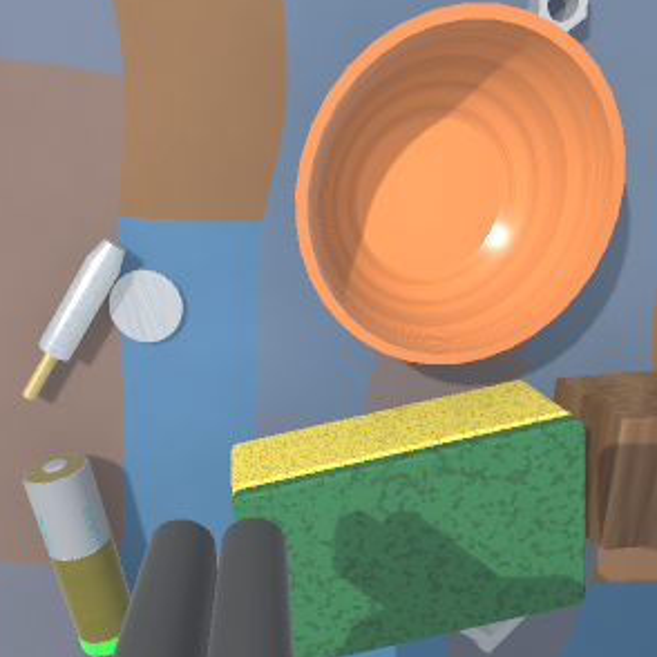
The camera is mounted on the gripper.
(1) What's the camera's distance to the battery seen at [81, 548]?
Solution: 17.6 centimeters.
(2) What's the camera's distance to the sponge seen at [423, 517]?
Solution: 17.1 centimeters.
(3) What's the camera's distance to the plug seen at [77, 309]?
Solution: 17.0 centimeters.
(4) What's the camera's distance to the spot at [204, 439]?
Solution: 19.6 centimeters.
